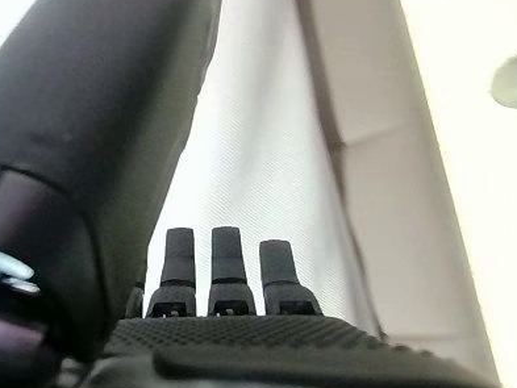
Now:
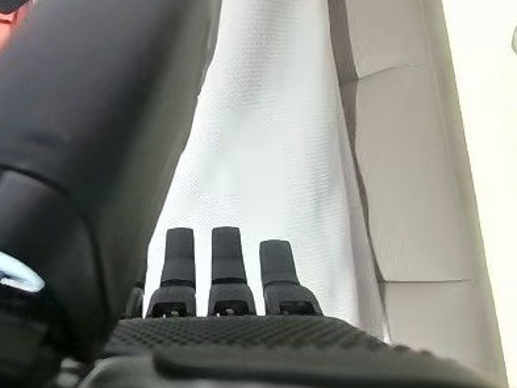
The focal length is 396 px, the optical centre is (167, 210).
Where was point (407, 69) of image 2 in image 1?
[390, 135]
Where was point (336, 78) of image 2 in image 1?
[320, 151]
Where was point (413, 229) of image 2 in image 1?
[412, 292]
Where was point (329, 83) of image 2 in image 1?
[315, 159]
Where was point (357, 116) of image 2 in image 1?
[344, 183]
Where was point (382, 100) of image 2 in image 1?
[368, 166]
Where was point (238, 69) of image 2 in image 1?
[223, 157]
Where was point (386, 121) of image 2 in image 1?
[374, 187]
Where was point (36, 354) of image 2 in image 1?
on the gripper
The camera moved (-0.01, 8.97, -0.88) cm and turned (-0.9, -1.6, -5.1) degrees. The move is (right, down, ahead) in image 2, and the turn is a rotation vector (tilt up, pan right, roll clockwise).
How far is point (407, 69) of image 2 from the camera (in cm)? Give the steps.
Same point in image 1: (390, 135)
Lens distortion: small
Without the rotation = (390, 135) rotated by (0.9, 1.6, 5.1) degrees = (412, 148)
Parallax in y = 148 - 69 = 79 px
Pixels from centre = 148 - 210 = -62 px
Depth = (focal length · move down - pixels from centre · move ahead) / parallax = (396 · 8.97 - (-62) · (-0.88)) / 79 = (3552.12 - 54.56) / 79 = 3497.56 / 79 = 44.3 cm
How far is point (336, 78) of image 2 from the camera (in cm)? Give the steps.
Same point in image 1: (320, 151)
Lens distortion: small
Without the rotation = (320, 151) rotated by (0.9, 1.6, 5.1) degrees = (338, 158)
Parallax in y = 158 - 78 = 80 px
Pixels from centre = 158 - 210 = -52 px
Depth = (focal length · move down - pixels from centre · move ahead) / parallax = (396 · 8.97 - (-52) · (-0.88)) / 80 = (3552.12 - 45.76) / 80 = 3506.36 / 80 = 43.8 cm
